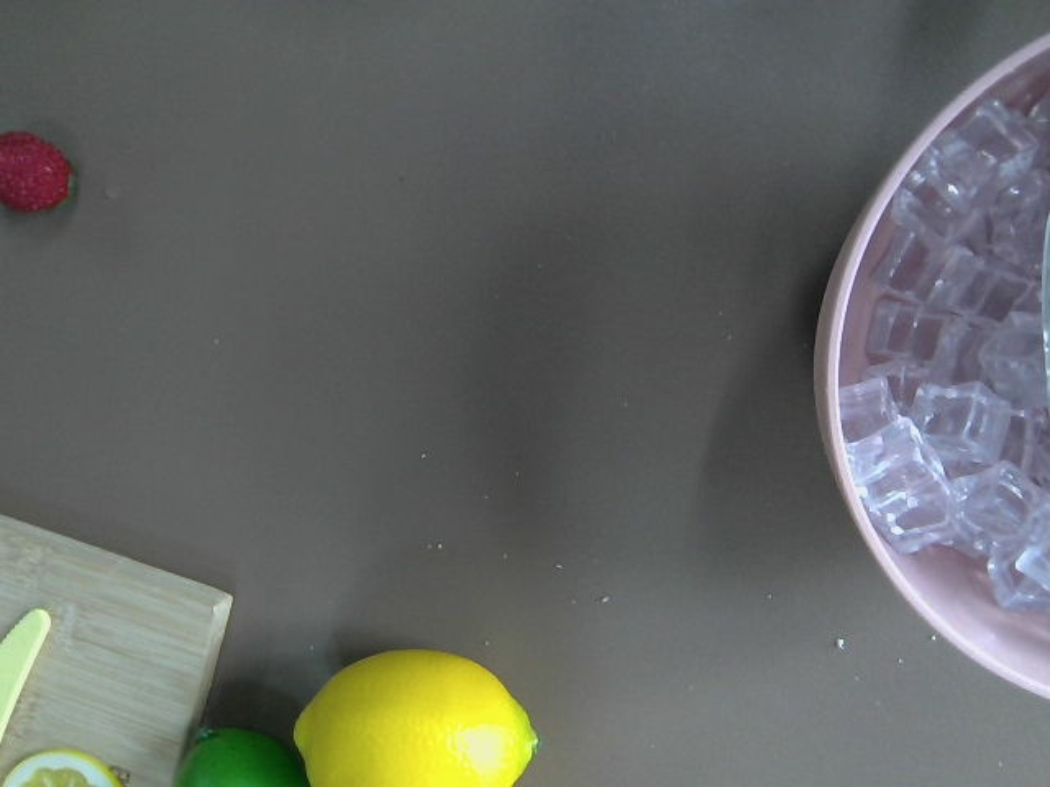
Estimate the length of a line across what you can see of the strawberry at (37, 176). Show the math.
Actual size ≈ 3.1 cm
Edge pixels: (37, 135), (37, 212)
Apparent size = 212 − 135 = 77 px
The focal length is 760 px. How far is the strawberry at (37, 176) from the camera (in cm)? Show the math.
Distance from the camera = focal length × actual size ÷ apparent size = 760 × 3.1 ÷ 77 = 30.6 cm
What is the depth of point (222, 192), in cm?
32.0
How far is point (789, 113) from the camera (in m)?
0.299
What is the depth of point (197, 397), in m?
0.330
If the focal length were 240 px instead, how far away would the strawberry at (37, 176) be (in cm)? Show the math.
Distance from the camera = focal length × actual size ÷ apparent size = 240 × 3.1 ÷ 77 = 9.7 cm
